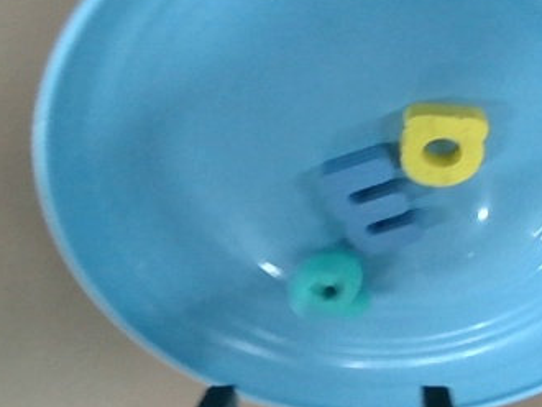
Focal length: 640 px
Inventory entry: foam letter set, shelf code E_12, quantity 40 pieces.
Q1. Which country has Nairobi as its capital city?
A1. Nairobi is the capital of Kenya.

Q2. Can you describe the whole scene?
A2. A shiny blue dish sits on a plain tan or beige surface and holds three small letter-like pieces: one yellow, one blue and one teal green. Two dark tips, probably the gripper's, poke in at the bottom edge.

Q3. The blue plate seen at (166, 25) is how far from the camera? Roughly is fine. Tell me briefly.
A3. Depth: 17 centimetres.

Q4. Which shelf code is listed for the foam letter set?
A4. The shelf code listed is E_12.

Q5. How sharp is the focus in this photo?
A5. The photo is somewhat soft and blurry, without crisp fine detail.

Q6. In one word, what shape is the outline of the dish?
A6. Round

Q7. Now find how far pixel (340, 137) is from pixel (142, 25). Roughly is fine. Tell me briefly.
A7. Approximately 6 centimetres.

